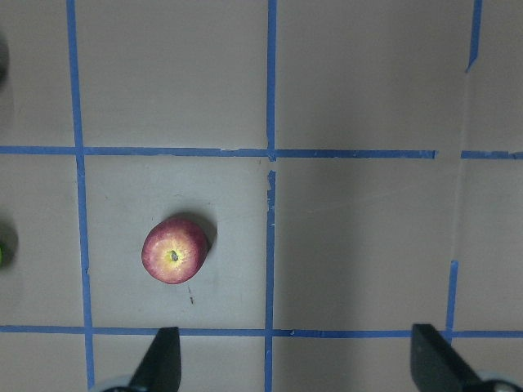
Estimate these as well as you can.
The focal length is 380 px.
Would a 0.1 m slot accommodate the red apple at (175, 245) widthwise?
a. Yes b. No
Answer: a
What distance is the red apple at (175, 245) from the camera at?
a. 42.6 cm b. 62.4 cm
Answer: a
